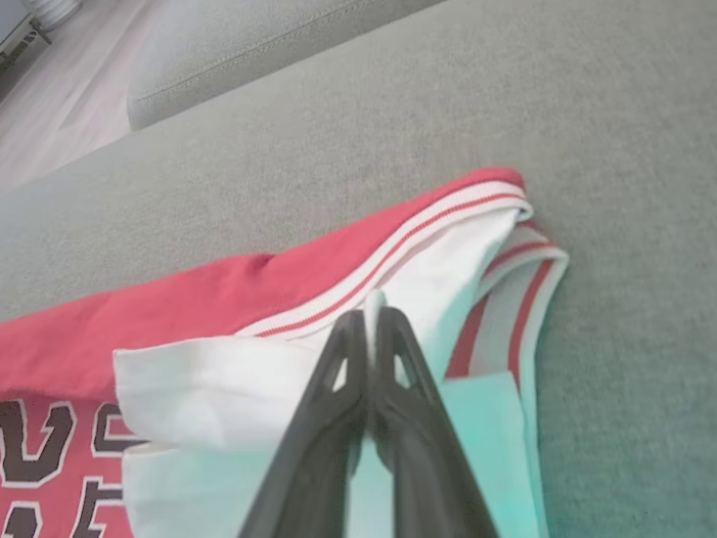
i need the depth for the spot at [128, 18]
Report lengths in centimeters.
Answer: Approx. 238.1 centimeters.
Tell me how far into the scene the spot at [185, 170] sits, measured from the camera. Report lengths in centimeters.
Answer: Approx. 33.2 centimeters.
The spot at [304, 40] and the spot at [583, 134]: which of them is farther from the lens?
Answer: The spot at [304, 40].
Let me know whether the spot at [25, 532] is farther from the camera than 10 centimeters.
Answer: Yes.
